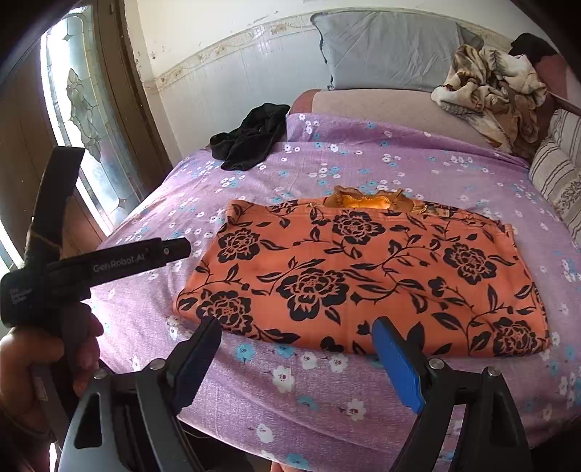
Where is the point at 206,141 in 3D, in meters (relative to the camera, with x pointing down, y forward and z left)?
(-0.668, 1.110, 0.512)

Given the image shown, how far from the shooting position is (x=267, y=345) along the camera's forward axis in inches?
8.88

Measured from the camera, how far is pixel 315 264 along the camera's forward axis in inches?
10.57

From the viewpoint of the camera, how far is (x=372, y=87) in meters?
0.581

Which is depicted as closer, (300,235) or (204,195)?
(300,235)

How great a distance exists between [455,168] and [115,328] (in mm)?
840

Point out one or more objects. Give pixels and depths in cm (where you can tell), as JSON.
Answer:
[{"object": "grey pillow", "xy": [385, 47]}, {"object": "orange floral garment", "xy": [356, 276], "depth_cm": 23.8}, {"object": "patterned blanket", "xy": [490, 84]}, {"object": "bed", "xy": [327, 385], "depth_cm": 18.4}, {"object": "black garment", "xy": [251, 142], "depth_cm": 65.6}]

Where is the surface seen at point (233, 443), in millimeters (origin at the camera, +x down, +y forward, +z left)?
(186, 156, 60)

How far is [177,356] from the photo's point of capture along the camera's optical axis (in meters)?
0.075

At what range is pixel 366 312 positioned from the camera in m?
0.196

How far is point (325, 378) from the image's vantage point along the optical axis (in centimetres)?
18.9

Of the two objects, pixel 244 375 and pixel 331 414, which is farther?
pixel 244 375

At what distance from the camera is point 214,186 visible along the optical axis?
0.605m

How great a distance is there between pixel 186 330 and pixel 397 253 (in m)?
0.280

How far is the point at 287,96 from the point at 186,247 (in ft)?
3.132

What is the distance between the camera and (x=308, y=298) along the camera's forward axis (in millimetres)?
222

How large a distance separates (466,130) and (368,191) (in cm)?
44.0

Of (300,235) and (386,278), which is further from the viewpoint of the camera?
(300,235)
